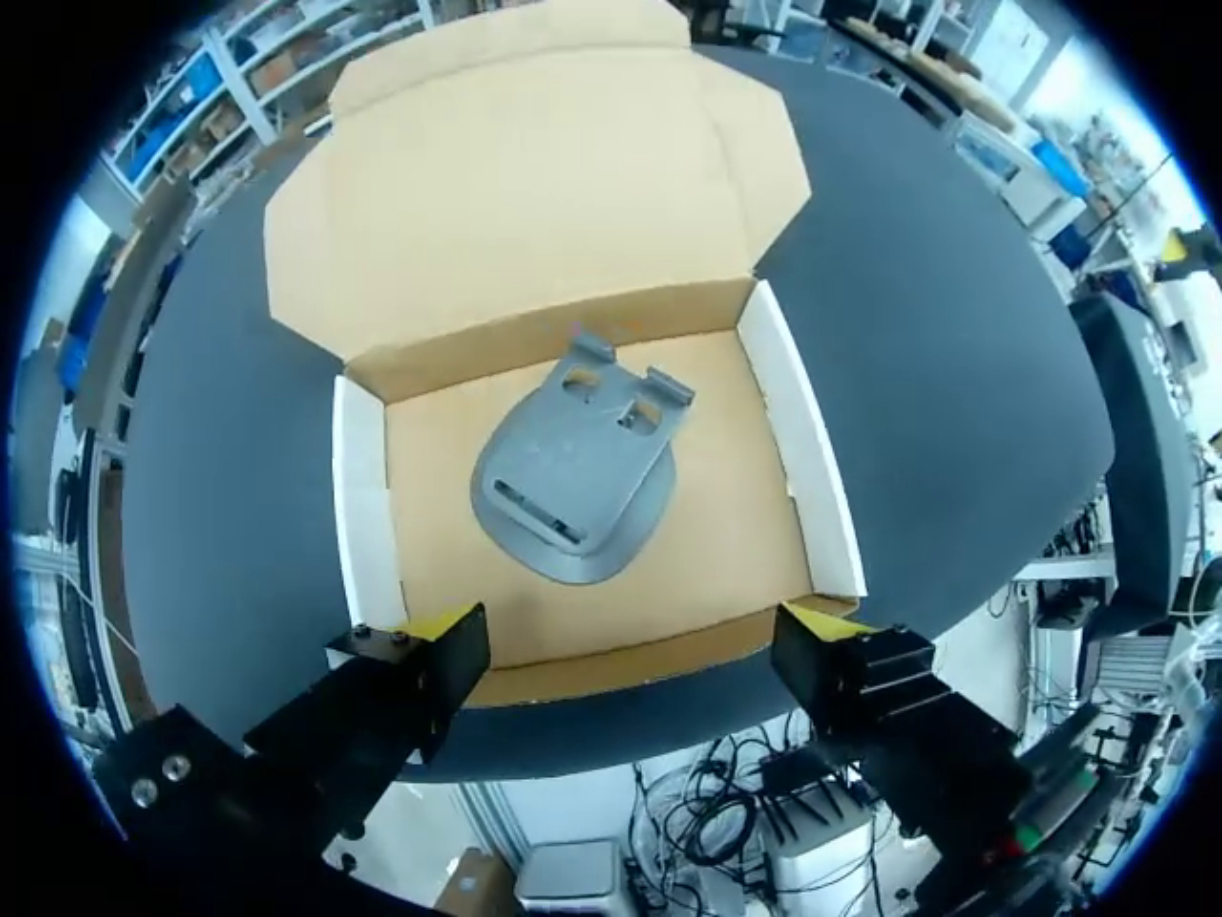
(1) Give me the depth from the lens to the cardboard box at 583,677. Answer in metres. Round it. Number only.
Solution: 0.14
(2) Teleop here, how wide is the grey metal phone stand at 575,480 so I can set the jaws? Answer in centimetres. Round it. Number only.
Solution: 8
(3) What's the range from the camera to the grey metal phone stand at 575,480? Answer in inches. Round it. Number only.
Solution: 7
